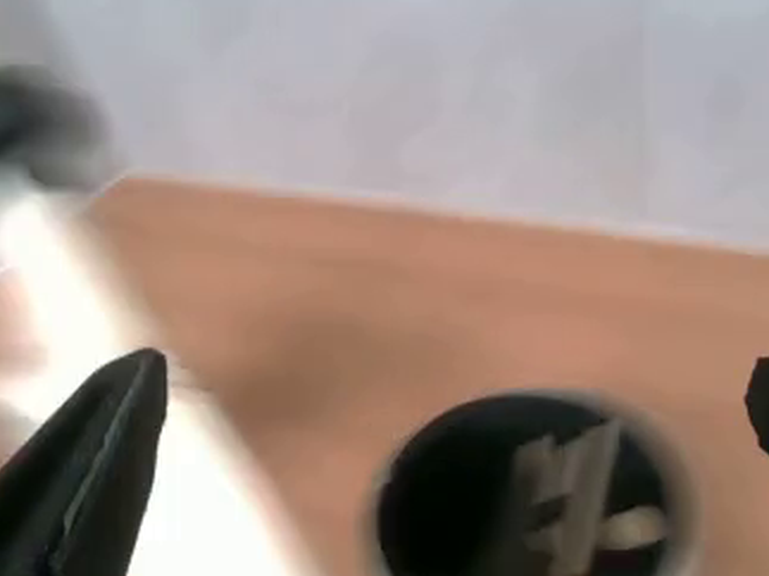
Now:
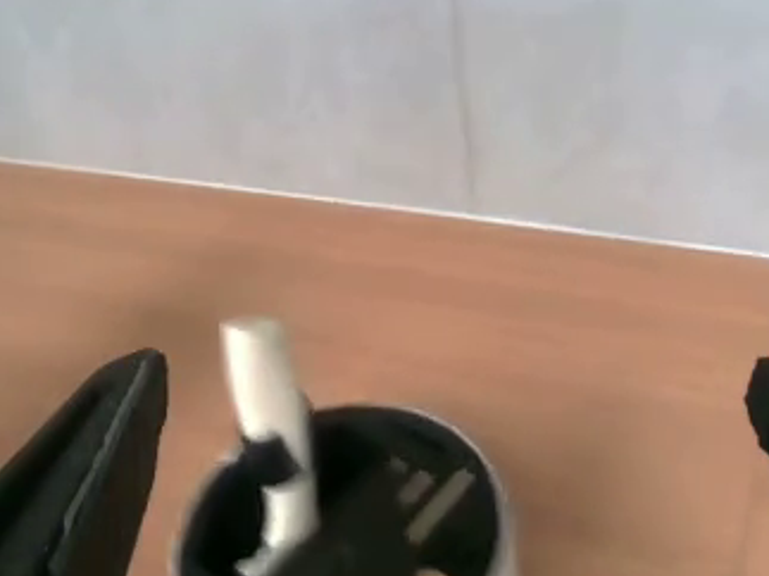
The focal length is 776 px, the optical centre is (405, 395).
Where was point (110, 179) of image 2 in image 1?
[274, 192]
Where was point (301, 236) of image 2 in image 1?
[461, 250]
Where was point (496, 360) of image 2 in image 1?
[667, 381]
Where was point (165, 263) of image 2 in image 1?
[327, 274]
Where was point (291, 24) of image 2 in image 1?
[464, 41]
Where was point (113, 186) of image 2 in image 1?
[276, 199]
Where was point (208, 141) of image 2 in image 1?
[371, 156]
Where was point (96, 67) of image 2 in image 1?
[268, 86]
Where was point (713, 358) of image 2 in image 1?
out of view
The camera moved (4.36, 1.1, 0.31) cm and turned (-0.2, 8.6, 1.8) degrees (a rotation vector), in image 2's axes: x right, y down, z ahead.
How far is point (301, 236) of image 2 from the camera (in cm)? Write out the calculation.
Same point in image 1: (461, 250)
Lens distortion: small
With the camera's turn undone = (461, 250) rotated by (0.2, -8.6, -1.8) degrees = (340, 247)
Disparity in x = 340 - 301 = 39 px
Pixels from centre = 340 - 405 = -65 px
Depth = (focal length × move right - pixels from centre × move ahead) / disparity = (776 × 4.36 - (-65) × 0.31) / 39 = (3383.36 - (-20.15)) / 39 = 3403.51 / 39 = 87.3 cm
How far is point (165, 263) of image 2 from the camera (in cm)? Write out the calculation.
Same point in image 1: (327, 274)
Lens distortion: small
With the camera's turn undone = (327, 274) rotated by (0.2, -8.6, -1.8) degrees = (203, 272)
Disparity in x = 203 - 165 = 38 px
Pixels from centre = 203 - 405 = -202 px
Depth = (focal length × move right - pixels from centre × move ahead) / disparity = (776 × 4.36 - (-202) × 0.31) / 38 = (3383.36 - (-62.62)) / 38 = 3445.98 / 38 = 90.7 cm
